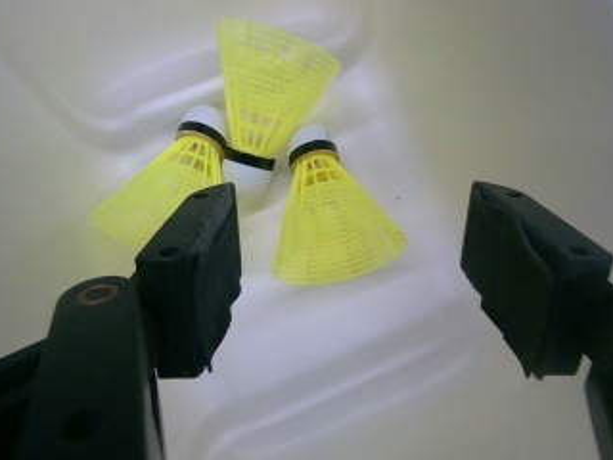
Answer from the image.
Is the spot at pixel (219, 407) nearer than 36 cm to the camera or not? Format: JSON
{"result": true}
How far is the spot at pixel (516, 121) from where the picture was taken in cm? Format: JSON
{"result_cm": 24.7}
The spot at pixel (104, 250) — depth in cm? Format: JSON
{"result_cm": 23.3}
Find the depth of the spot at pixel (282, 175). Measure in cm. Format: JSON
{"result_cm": 23.4}
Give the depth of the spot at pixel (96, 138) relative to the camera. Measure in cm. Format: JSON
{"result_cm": 24.0}
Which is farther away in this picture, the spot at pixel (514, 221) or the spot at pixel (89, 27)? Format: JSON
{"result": "spot at pixel (89, 27)"}
